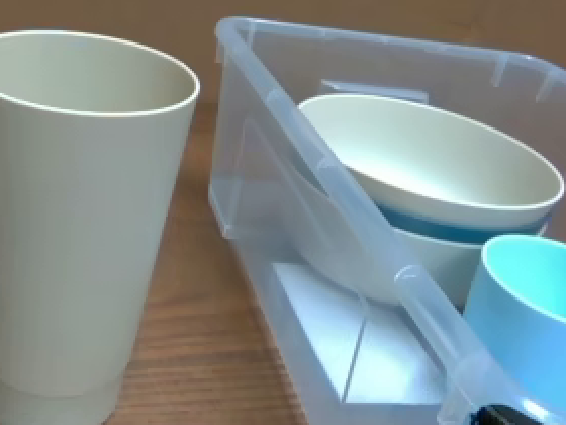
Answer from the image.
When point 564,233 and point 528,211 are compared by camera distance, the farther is point 564,233.
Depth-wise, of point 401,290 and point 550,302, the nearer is point 401,290.
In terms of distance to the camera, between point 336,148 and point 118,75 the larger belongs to point 336,148.
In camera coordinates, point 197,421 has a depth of 32.3 centimeters.
